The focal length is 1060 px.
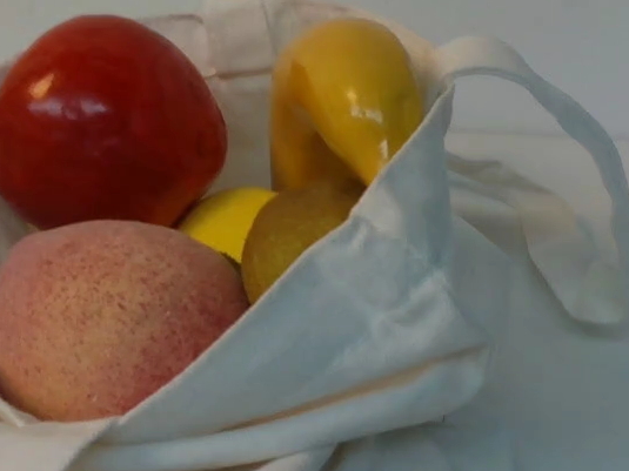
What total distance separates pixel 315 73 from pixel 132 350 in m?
0.10

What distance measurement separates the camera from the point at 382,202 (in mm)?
244

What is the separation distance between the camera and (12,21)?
53.7 centimetres

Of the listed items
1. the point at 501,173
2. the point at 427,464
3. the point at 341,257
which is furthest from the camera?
the point at 501,173

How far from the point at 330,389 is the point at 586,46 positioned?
30.8cm

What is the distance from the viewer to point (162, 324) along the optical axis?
266 millimetres

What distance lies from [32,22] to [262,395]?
343 mm

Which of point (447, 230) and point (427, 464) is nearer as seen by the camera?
point (447, 230)

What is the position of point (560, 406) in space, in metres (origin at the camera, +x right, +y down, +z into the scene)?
(0.086, 0.060, 0.364)

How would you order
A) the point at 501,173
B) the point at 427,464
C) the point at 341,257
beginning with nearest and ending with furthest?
1. the point at 341,257
2. the point at 427,464
3. the point at 501,173

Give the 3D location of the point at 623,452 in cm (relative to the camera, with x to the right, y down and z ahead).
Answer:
(10.3, 7.3, 34.6)

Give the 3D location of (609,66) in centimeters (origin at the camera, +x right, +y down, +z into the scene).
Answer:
(14.2, -8.1, 51.1)

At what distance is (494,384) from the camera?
0.37 m

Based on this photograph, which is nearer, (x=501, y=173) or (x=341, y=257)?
(x=341, y=257)

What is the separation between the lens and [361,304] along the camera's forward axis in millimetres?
249

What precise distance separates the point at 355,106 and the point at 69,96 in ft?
0.30

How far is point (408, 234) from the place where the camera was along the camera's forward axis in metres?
0.25

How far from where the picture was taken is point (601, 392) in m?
0.37

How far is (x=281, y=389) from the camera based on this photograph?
250 millimetres

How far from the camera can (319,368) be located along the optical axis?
0.824 ft

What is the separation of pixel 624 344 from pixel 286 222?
15.8cm

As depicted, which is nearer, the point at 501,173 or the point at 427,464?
the point at 427,464
